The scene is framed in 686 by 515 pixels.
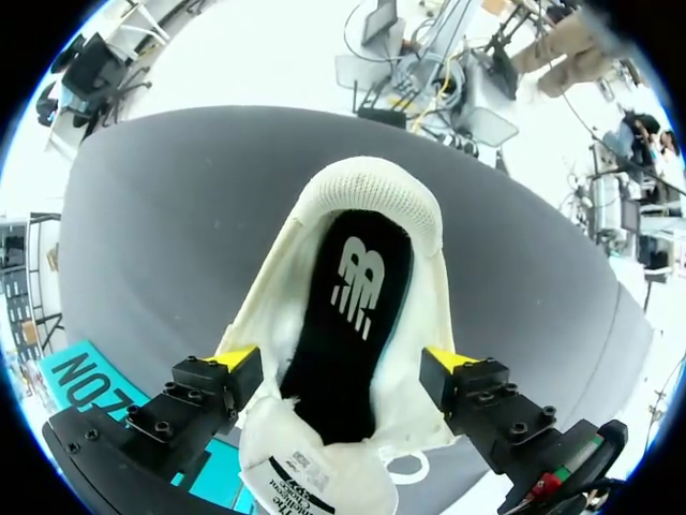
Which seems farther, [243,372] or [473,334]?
[473,334]

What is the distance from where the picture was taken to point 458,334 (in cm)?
17.7

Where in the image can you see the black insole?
(348, 323)

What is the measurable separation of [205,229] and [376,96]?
0.90 meters

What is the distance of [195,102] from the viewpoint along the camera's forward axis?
88.7cm

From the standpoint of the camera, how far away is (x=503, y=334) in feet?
0.58

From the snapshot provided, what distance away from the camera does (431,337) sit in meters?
0.10

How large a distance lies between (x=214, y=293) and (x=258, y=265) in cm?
5.2

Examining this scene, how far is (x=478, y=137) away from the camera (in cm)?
74.3

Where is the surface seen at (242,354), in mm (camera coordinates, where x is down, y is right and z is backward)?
(41, -46, -89)

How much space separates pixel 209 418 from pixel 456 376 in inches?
3.37

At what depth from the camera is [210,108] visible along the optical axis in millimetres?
165

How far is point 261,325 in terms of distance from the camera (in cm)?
10.4

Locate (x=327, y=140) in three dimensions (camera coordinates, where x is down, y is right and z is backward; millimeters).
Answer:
(-102, -14, -168)

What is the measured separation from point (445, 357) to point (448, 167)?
0.15 meters

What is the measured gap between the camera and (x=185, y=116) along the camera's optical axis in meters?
0.17

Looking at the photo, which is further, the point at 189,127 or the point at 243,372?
the point at 189,127

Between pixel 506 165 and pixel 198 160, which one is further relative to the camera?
pixel 506 165
